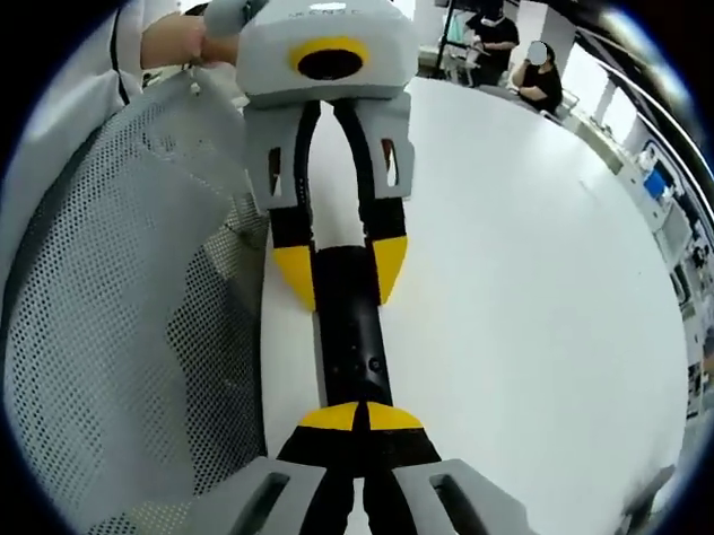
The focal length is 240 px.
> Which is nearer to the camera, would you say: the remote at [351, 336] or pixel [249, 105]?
pixel [249, 105]
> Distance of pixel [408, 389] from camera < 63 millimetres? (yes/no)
no
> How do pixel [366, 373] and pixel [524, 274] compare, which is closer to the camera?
pixel [366, 373]
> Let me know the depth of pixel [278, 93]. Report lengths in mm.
78 millimetres
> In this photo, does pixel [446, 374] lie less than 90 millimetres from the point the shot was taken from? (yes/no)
no
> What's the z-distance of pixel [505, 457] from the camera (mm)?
105 millimetres
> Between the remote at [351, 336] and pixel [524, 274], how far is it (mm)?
171 millimetres
